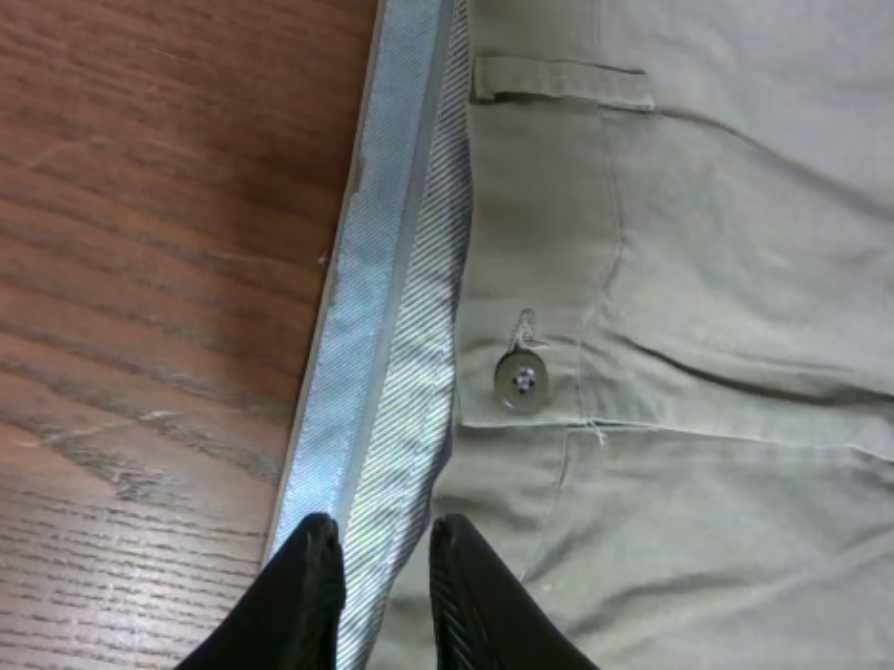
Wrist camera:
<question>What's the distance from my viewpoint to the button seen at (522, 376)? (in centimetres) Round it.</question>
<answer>18 cm</answer>
